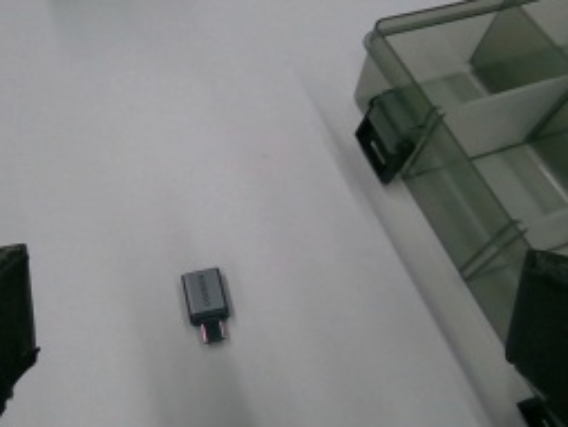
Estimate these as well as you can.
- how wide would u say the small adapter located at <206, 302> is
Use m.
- Roughly 0.013 meters.
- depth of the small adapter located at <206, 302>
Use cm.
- About 17.2 centimeters.
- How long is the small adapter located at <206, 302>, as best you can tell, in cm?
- Maybe 2.5 centimeters.
